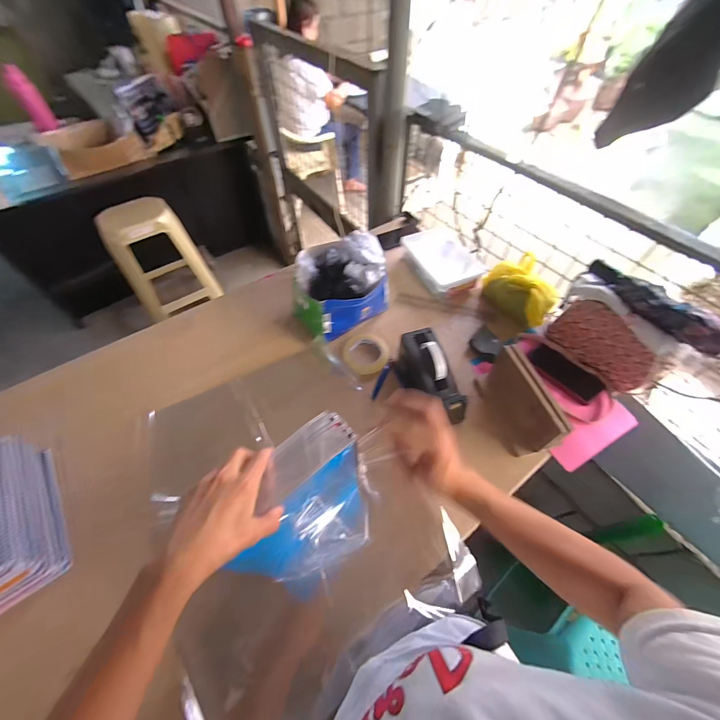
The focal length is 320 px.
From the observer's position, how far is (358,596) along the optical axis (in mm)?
671

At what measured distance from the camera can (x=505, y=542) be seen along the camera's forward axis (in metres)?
0.381

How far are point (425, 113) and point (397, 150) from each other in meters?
0.163

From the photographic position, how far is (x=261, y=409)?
710 millimetres

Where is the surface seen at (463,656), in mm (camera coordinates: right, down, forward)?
(74, 212, 226)

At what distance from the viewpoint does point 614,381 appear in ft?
2.383

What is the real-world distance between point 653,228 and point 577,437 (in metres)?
0.445

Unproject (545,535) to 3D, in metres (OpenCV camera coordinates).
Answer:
(0.208, 0.197, 0.354)

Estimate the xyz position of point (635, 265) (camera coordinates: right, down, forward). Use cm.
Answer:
(58.6, -20.3, 67.4)

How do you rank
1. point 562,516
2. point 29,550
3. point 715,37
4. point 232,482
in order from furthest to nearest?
point 562,516 > point 715,37 > point 29,550 > point 232,482

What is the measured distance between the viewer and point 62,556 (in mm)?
544

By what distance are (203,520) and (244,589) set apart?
20.14 inches

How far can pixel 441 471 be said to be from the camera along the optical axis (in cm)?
36.7

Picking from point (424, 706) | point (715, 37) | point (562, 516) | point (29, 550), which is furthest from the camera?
point (562, 516)

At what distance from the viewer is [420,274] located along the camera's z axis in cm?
94.1

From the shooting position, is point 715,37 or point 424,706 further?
point 715,37

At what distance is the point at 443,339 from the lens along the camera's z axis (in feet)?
2.673

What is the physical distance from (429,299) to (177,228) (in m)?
1.722

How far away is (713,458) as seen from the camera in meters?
0.748

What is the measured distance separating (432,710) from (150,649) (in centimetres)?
20.1

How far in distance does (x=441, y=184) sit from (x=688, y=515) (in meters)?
1.152

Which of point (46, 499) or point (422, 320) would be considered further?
point (422, 320)

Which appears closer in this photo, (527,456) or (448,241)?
(527,456)
